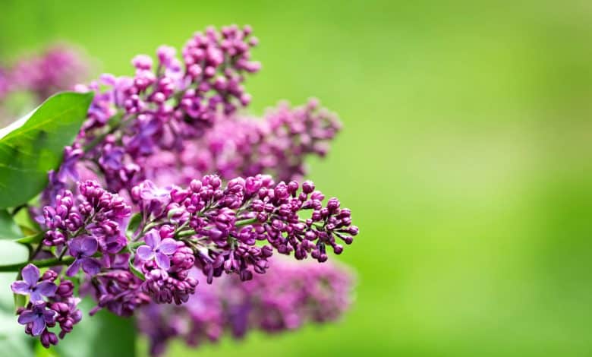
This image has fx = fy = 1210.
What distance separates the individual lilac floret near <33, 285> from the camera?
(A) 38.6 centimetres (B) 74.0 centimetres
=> (A)
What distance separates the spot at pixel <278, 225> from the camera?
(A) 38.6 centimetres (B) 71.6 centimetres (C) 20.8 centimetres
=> (A)
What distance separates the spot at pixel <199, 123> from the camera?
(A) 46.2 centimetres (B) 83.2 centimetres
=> (A)
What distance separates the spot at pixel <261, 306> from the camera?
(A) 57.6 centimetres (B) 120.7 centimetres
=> (A)
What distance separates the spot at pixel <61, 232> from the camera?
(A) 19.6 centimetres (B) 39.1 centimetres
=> (B)
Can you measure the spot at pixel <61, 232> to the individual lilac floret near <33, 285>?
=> 1.9 centimetres.
